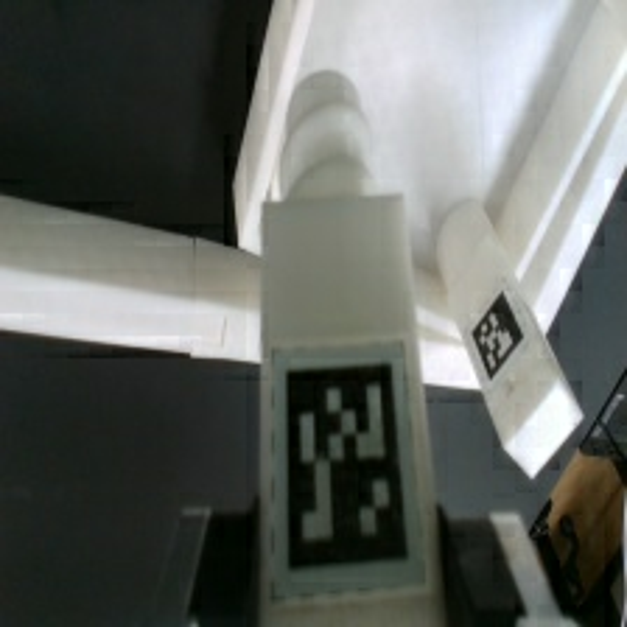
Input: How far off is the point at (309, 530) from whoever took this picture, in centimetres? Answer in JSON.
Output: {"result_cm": 8.1}
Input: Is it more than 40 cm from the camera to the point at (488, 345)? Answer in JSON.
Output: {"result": false}
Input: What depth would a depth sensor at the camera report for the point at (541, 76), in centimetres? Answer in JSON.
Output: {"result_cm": 24.4}
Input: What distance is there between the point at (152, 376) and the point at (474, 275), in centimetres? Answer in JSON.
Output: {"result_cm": 19.1}
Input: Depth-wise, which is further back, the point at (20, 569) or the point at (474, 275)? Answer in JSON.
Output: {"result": "point at (20, 569)"}
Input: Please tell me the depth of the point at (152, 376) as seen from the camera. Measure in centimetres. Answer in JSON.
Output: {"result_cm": 26.9}
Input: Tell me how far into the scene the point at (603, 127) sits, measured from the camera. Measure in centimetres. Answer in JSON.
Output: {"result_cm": 23.5}
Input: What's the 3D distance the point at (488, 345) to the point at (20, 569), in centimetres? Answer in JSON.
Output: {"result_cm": 31.9}
